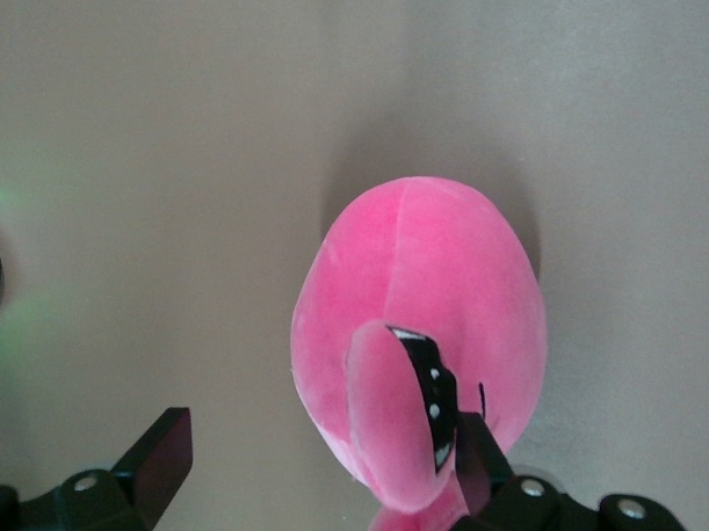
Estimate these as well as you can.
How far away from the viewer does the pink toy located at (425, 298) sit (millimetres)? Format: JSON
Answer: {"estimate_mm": 200}
